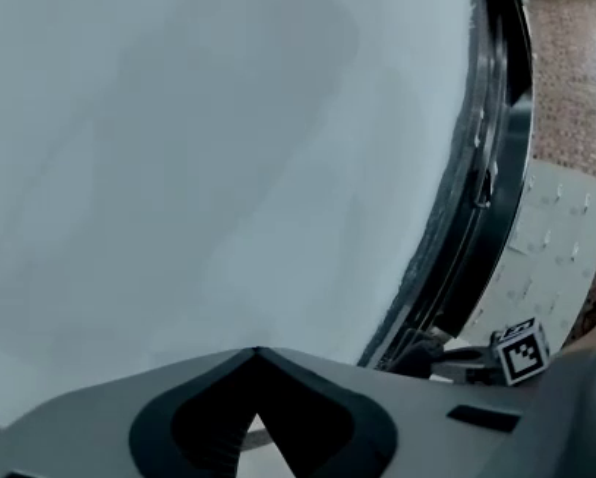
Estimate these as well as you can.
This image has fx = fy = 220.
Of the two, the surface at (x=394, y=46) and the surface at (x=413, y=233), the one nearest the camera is the surface at (x=394, y=46).
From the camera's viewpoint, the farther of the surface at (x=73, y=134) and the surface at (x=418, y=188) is the surface at (x=418, y=188).
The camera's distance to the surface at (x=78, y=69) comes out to 10.7 cm.
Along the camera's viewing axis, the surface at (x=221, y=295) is 27.6 cm out.
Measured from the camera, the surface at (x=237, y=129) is 21.4 cm away.
